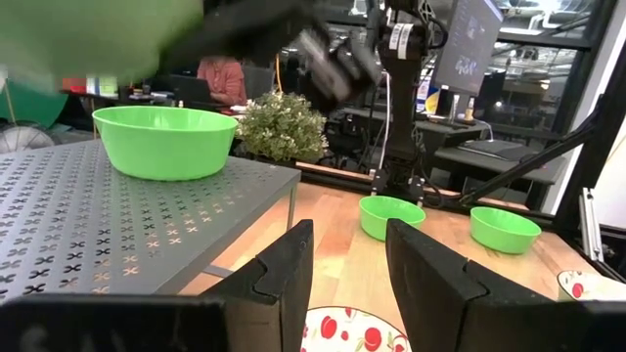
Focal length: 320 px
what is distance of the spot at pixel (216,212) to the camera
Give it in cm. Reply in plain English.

Along the camera's viewing axis, the spot at pixel (216,212) is 22.7 centimeters out.

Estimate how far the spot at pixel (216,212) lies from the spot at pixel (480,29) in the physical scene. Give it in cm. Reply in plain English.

The 3D distance between the spot at pixel (480,29) and the spot at pixel (216,212) comes to 134.6 centimeters.

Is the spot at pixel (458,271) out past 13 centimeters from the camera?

No.

